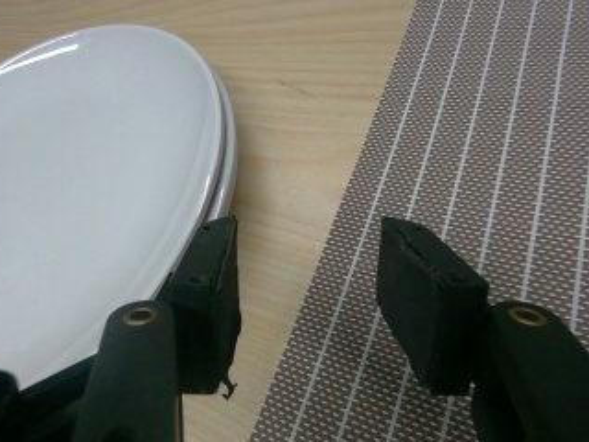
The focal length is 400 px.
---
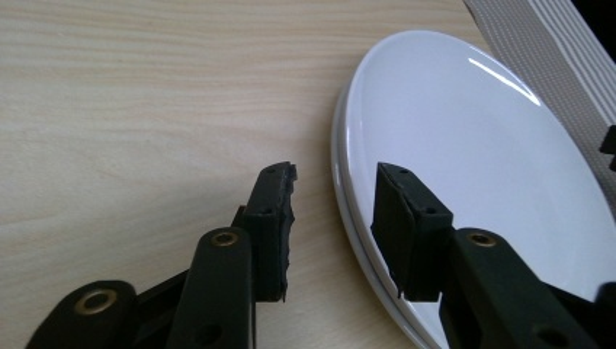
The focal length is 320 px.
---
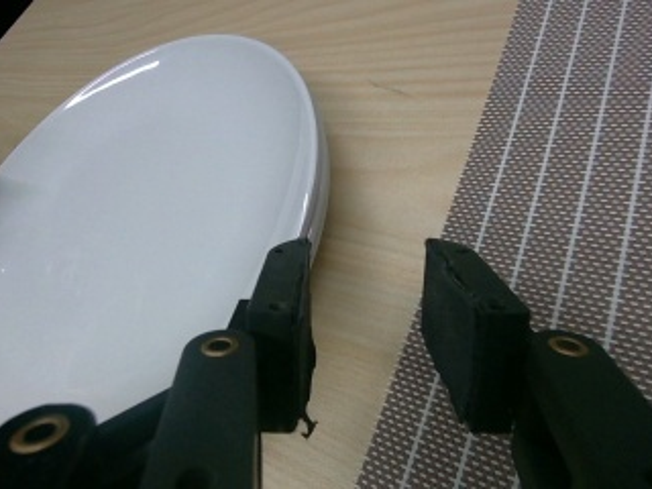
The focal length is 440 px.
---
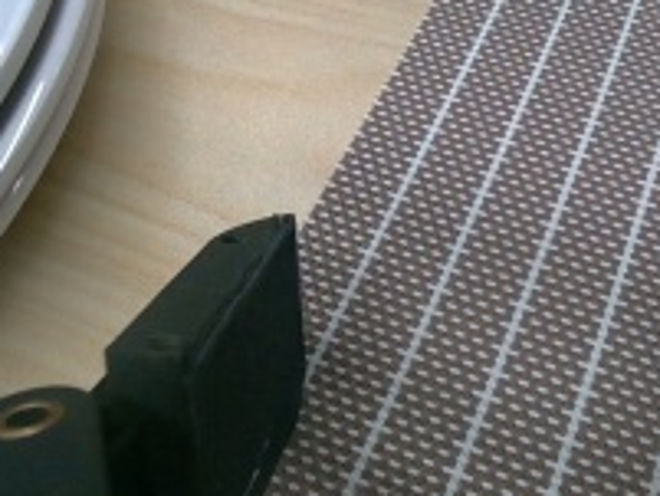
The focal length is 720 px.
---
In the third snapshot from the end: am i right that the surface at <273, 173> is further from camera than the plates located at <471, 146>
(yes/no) no
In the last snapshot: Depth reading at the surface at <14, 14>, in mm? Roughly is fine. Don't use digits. one hundred eleven millimetres
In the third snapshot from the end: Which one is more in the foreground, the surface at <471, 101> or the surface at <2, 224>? the surface at <2, 224>
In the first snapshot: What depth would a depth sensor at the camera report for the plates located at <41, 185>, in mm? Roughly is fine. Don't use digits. one hundred ninety-four millimetres
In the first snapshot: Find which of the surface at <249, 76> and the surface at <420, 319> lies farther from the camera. the surface at <249, 76>
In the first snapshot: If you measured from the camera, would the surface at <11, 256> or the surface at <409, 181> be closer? the surface at <409, 181>
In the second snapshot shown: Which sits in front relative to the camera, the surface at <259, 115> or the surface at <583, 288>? the surface at <259, 115>
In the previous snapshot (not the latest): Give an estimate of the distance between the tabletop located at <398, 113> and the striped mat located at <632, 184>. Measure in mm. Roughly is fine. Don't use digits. eighty-seven millimetres
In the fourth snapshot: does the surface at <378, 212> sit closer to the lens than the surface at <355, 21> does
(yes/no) yes
